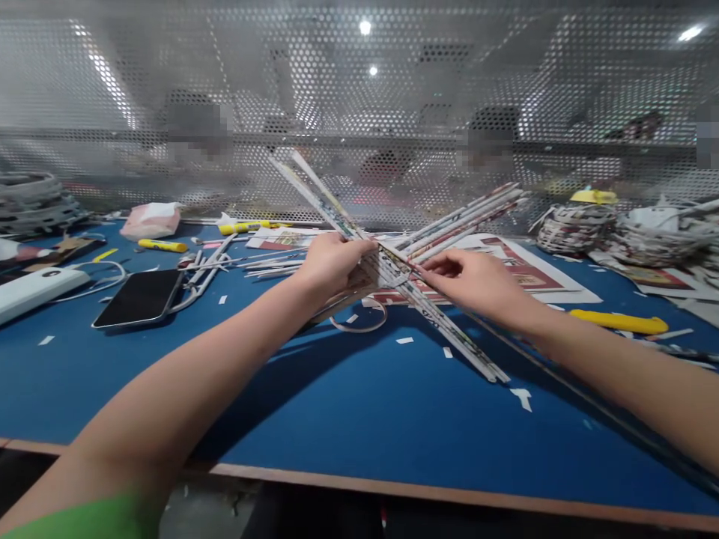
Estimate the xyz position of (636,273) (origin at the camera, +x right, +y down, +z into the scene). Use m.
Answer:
(0.578, 0.010, 0.506)

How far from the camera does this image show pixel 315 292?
0.721 ft

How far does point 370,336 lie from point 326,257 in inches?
6.79

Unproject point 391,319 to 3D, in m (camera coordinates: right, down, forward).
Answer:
(0.046, 0.097, 0.356)

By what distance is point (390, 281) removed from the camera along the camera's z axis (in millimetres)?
274

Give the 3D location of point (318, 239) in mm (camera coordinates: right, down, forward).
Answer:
(-44, -43, 259)

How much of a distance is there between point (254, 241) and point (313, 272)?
414mm

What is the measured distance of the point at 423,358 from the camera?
0.963 feet

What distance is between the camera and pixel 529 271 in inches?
19.42

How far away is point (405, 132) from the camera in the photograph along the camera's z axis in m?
4.096

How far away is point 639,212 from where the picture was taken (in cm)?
52.5

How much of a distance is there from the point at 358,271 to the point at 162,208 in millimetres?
586

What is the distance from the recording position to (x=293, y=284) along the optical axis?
213mm

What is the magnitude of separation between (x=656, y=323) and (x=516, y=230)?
1.458ft

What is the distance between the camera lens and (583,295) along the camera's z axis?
0.428 m

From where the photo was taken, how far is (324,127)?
3563 mm
